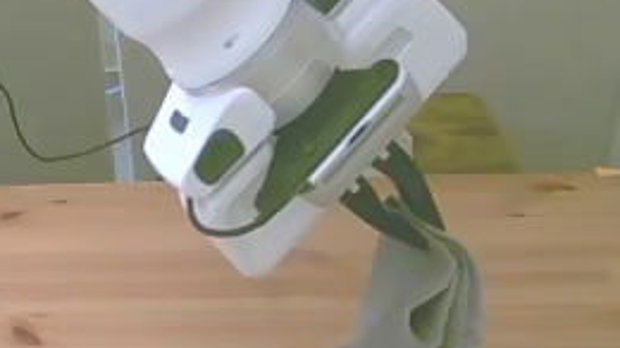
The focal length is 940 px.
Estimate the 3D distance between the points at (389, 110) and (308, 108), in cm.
6.6
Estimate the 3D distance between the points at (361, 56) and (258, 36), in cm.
8.9
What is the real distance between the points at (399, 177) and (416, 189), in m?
0.018
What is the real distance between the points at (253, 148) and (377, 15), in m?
0.105
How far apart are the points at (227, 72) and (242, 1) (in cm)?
3.8
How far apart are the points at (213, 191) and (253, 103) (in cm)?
5.9
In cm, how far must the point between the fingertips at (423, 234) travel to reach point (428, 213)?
2.6
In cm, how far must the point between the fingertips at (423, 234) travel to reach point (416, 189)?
4.7
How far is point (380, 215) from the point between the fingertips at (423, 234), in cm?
5.4
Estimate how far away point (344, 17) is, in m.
0.537
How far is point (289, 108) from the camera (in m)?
0.511
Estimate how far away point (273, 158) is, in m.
0.551
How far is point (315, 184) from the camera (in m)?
0.568
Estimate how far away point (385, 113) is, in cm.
56.6
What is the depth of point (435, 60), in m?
0.565
